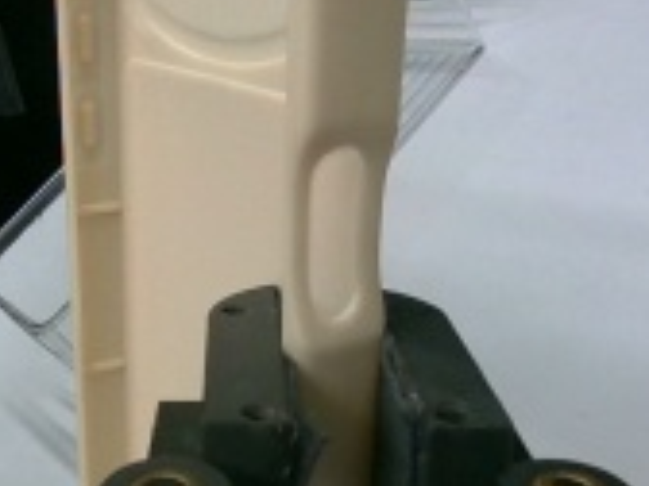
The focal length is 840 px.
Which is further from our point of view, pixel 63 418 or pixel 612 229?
pixel 63 418

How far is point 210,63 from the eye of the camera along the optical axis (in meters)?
0.10

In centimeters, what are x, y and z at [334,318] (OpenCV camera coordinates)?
(0.1, 0.7, 7.5)

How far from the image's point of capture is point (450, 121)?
1.315ft

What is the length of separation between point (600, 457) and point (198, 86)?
7.63 inches

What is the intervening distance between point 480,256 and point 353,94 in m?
0.27

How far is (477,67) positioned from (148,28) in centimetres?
32.8

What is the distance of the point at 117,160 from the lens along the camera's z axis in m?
0.13

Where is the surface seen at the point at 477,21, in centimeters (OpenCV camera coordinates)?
(7.7, -11.3, 45.0)

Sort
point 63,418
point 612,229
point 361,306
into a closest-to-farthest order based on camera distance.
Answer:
1. point 361,306
2. point 612,229
3. point 63,418

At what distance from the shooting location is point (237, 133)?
9.4 centimetres

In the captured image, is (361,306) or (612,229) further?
(612,229)

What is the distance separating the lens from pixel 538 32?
416 millimetres

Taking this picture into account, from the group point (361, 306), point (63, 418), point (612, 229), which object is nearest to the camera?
point (361, 306)

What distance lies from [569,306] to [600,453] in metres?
0.06

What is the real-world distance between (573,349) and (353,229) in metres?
0.22

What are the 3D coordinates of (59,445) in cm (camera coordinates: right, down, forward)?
(-12.2, 9.3, 37.1)

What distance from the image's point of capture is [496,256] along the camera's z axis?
1.071 feet

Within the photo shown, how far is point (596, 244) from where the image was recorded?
12.08 inches

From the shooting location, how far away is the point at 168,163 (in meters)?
0.11

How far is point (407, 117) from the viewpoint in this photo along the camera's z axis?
419mm

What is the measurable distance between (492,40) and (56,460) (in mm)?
291
